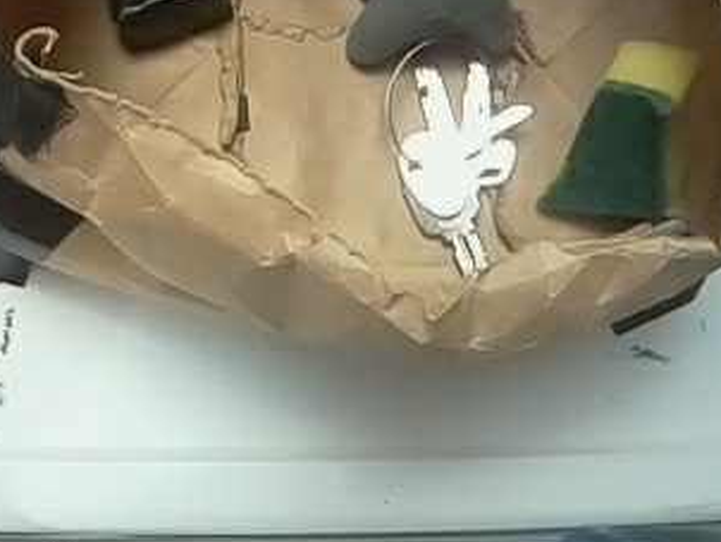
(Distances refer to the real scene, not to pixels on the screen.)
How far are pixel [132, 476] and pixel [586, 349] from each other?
17.3cm.
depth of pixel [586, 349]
30.6cm.
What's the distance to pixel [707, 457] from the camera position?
30.7cm.
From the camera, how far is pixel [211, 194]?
17.0cm.
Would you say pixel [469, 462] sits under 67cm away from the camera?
Yes.
